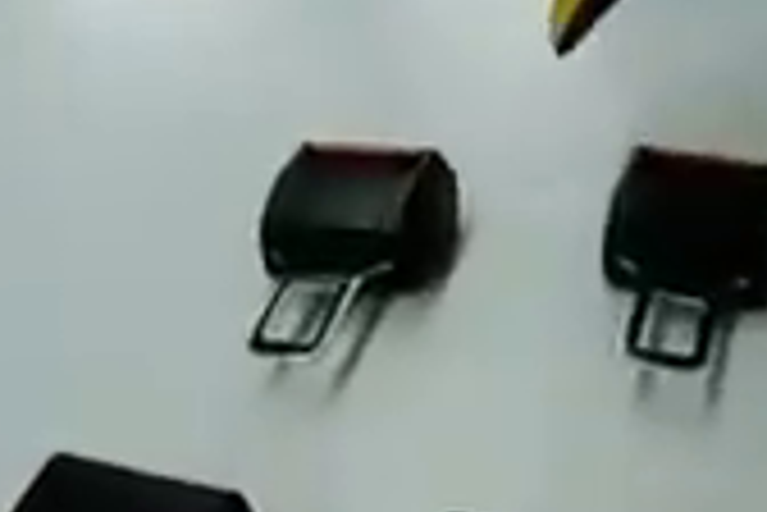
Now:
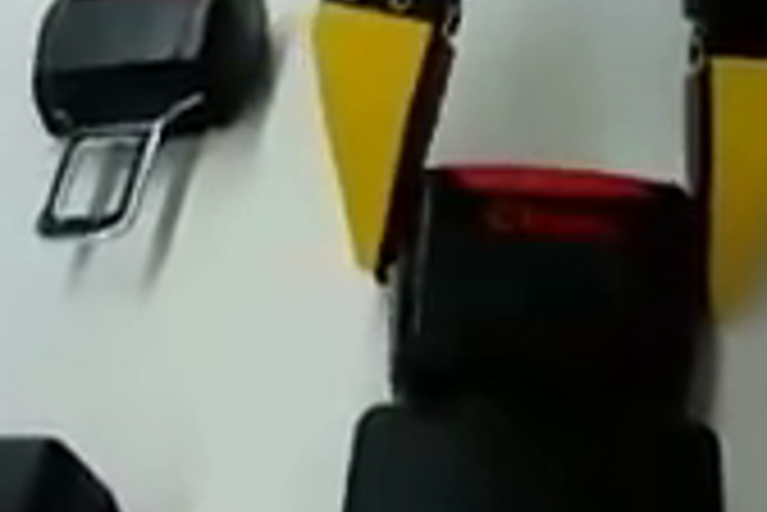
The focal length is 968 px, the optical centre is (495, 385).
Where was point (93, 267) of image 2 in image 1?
[287, 382]
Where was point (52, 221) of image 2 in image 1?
[259, 340]
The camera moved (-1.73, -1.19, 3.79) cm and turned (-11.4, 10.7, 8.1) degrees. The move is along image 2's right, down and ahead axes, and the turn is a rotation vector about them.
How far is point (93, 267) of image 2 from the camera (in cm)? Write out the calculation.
Match in image 1: (287, 382)
Lens distortion: too large to triangulate
Estimated depth ≈ 18.6 cm
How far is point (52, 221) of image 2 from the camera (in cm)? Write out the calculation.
Match in image 1: (259, 340)
Lens distortion: too large to triangulate
Estimated depth ≈ 18.4 cm
